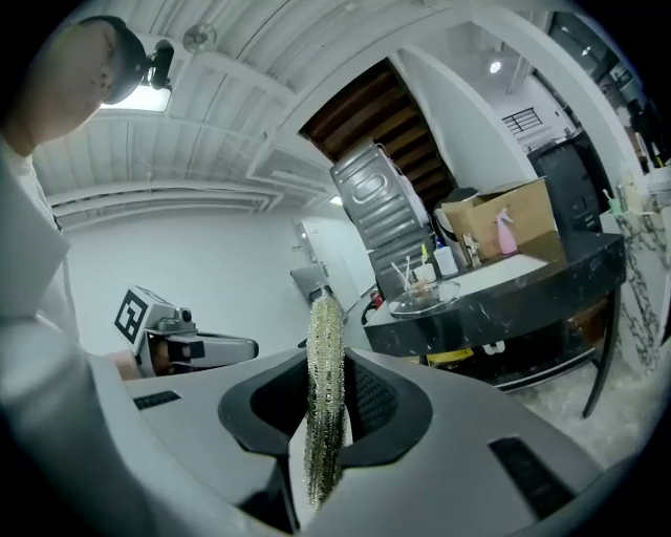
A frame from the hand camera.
The spot at pixel [390, 165] is how far from the camera? -> 1.07 m.
The spot at pixel [323, 238] is how far from the camera? -> 3.36 m.
The spot at pixel [361, 192] is how far from the camera? -> 1.23 m.
The spot at pixel [312, 282] is how far from the camera? -> 2.47 m.
The spot at pixel [202, 158] is how far from the camera? -> 1.32 m.
The spot at pixel [339, 245] is how far from the camera? -> 3.72 m.
How much distance separates the camera from the spot at pixel [247, 133]? -> 1.36 m.
